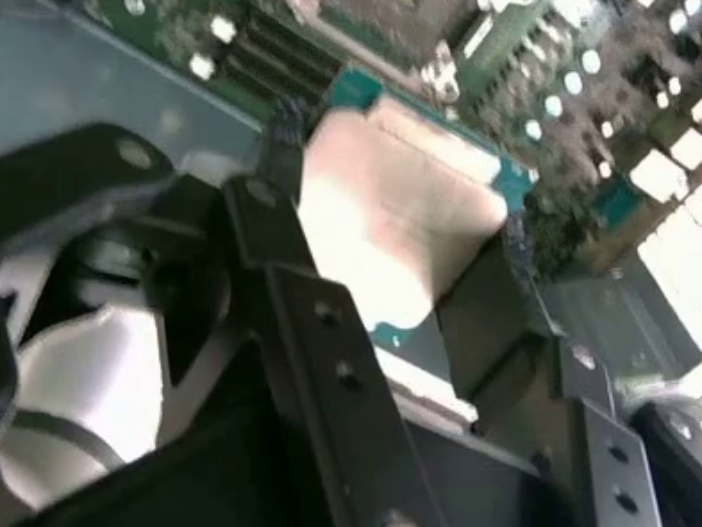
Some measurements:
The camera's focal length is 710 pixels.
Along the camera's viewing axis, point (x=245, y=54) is 331 millimeters out.
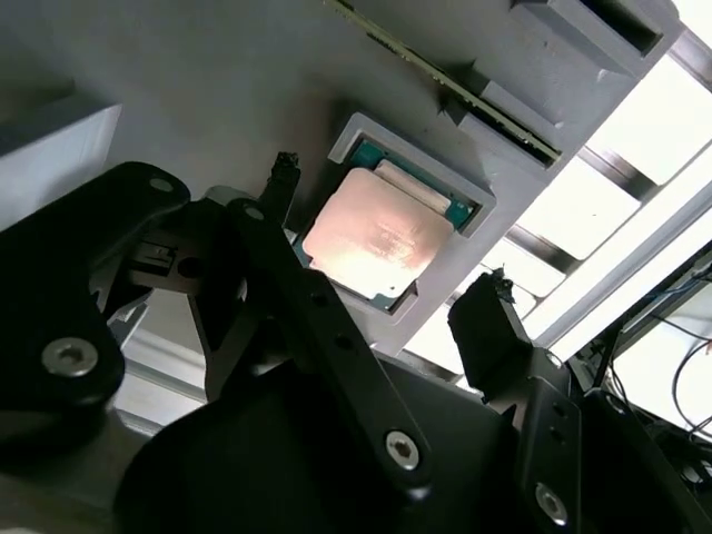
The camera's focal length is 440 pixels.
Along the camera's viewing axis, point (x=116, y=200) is 89 millimeters out.
